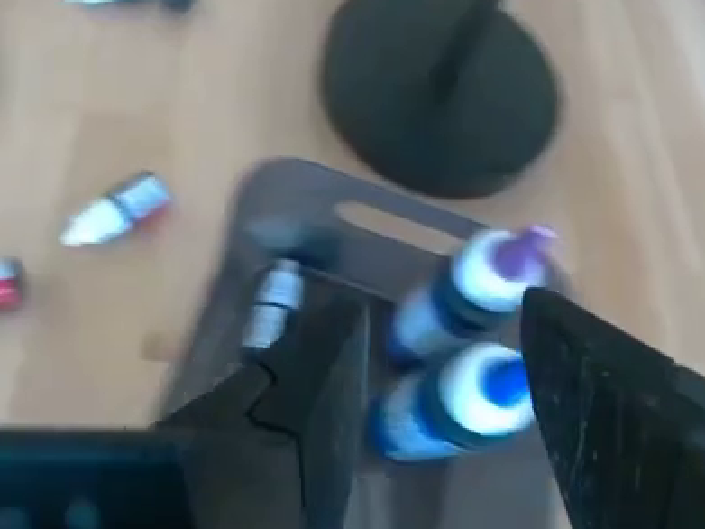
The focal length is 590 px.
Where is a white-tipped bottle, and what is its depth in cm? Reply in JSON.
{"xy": [455, 407], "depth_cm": 19.1}
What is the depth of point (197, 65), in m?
0.33
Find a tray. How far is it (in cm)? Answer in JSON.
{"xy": [467, 502], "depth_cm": 26.6}
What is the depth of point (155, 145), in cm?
30.1
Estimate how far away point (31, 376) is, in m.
0.24
